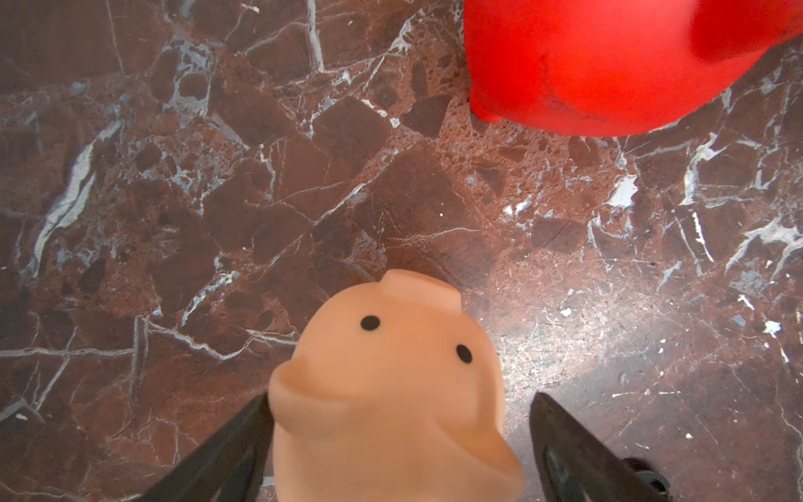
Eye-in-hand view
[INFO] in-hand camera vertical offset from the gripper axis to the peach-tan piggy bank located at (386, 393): Up: 0.4 inches.
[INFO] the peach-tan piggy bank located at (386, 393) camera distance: 3.5 inches.
